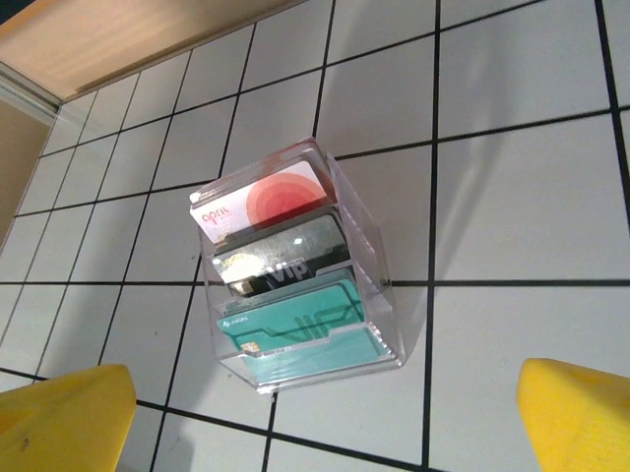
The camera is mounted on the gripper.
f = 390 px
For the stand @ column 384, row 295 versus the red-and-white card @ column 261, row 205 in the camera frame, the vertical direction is down.
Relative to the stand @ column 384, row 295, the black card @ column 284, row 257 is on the left in the image.
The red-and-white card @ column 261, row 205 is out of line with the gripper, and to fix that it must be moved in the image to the right.
